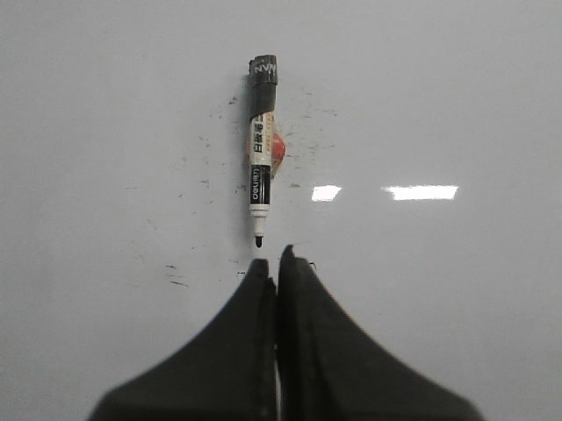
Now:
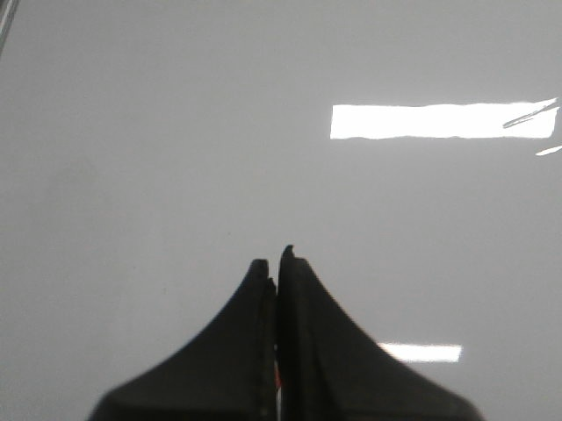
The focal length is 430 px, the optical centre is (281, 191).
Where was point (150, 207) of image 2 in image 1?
out of view
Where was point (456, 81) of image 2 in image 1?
out of view
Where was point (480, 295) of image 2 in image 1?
[517, 60]
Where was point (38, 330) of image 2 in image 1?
[7, 113]
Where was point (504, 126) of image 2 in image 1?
out of view
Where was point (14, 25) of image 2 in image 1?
out of view
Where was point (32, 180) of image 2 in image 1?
out of view
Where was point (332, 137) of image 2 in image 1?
out of view
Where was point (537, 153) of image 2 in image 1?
out of view
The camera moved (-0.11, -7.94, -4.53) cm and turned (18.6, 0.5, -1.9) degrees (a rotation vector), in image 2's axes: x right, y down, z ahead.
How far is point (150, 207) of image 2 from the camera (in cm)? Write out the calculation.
Match in image 1: out of view, so can't triangulate
Depth ≈ 42.1 cm
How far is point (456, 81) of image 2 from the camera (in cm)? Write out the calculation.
Match in image 1: out of view, so can't triangulate
Depth ≈ 46.7 cm
